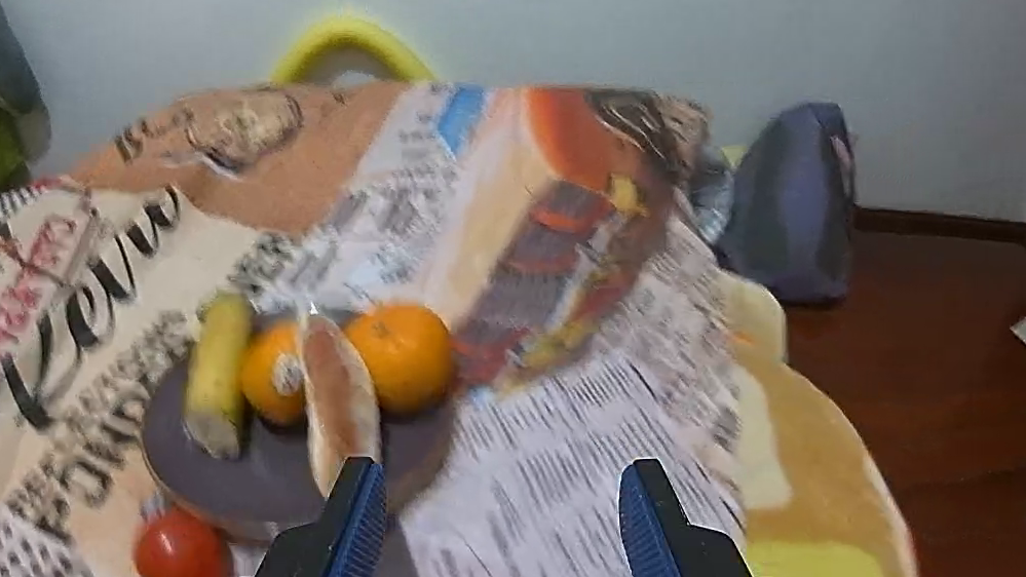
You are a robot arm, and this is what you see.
is the small orange seen at (405, 349) over 2 centimeters wide
A. No
B. Yes
B
What's the length of the vector from the dark purple plate seen at (262, 493) to the small orange seen at (405, 349)?
A. 6.5 centimeters
B. 3.6 centimeters
C. 11.5 centimeters
C
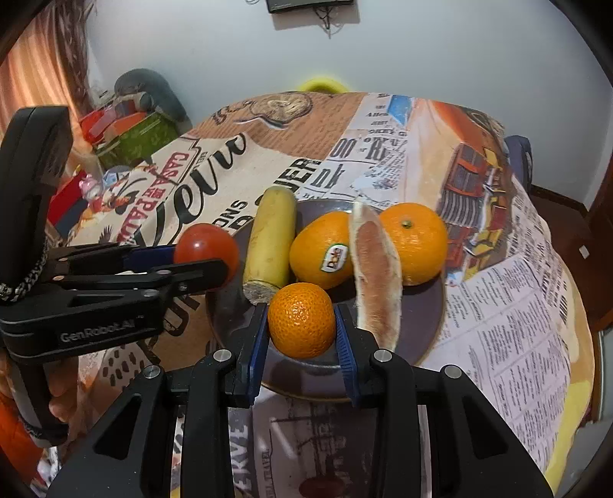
What's the length of the vector from the dark plate seen at (316, 379) to the tomato seen at (203, 241)?
A. 20.8 centimeters
B. 11.6 centimeters
B
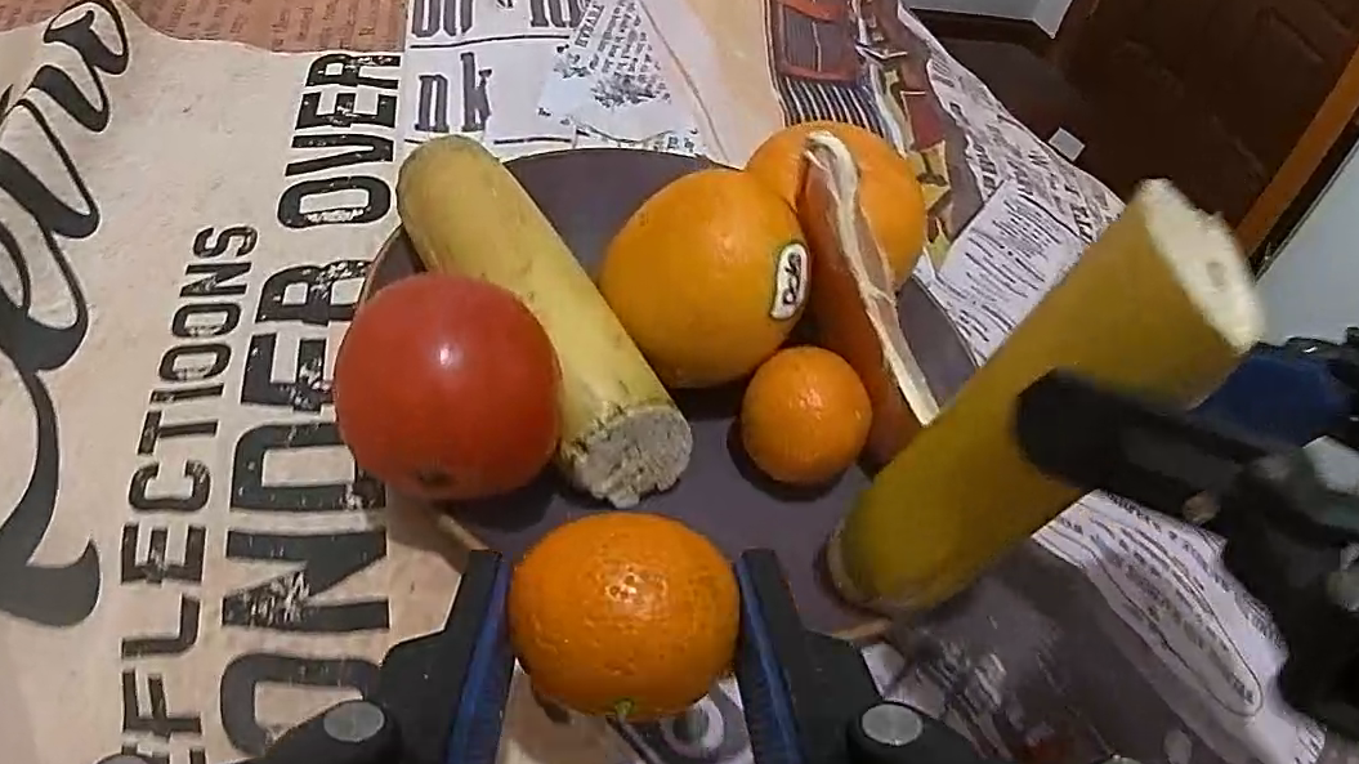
What's the length of the vector from the red tomato seen at (443, 375) to the dark round plate seen at (586, 190)?
A. 8.4 centimeters
B. 14.1 centimeters
B
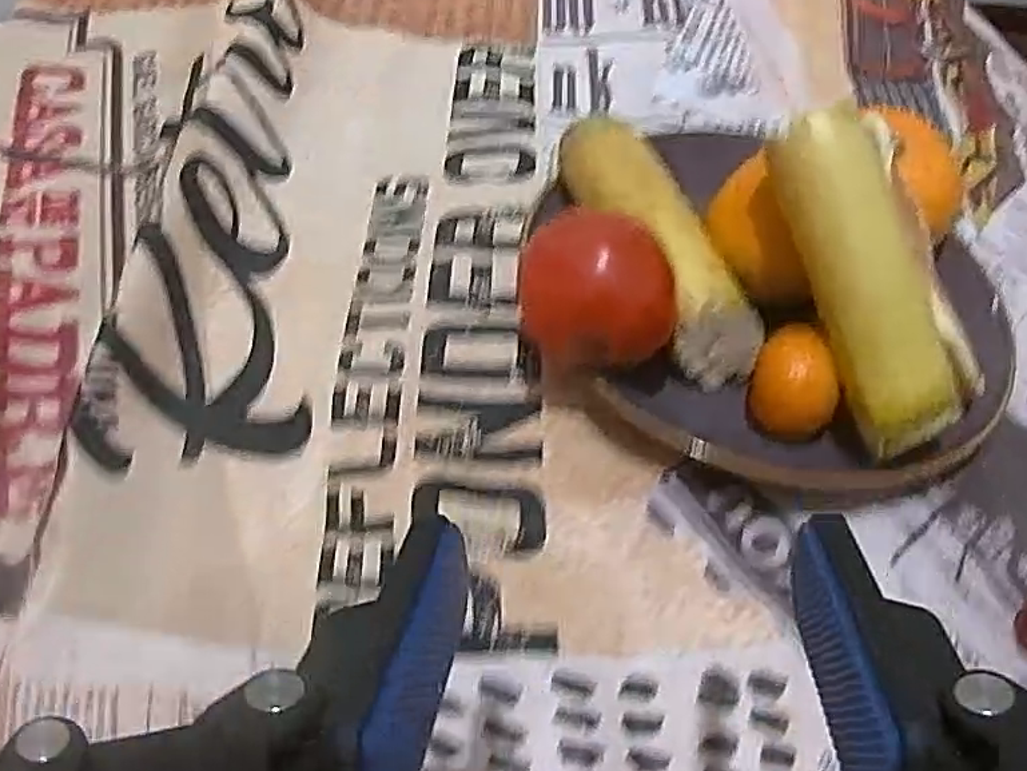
What's the length of the vector from the red tomato seen at (598, 287) to the dark round plate seen at (709, 425)?
A. 3.0 centimeters
B. 6.0 centimeters
B
